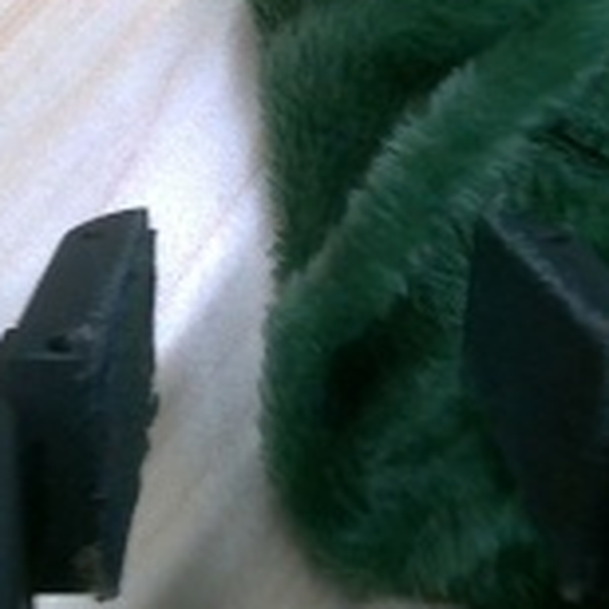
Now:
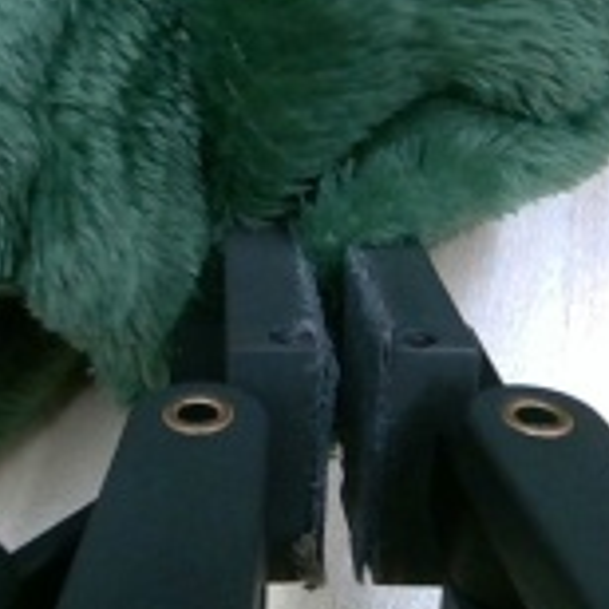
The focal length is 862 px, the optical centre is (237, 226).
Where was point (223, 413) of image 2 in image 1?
on the gripper
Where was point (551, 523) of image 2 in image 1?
on the gripper
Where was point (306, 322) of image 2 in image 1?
on the gripper
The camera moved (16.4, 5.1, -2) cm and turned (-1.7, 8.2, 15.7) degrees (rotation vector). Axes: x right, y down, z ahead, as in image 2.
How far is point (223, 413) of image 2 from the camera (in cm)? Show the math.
Match in image 1: it moves with the camera, so can't triangulate
Depth ≈ 7.2 cm
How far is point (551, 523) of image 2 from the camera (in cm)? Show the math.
Match in image 1: it moves with the camera, so can't triangulate
Depth ≈ 5.9 cm
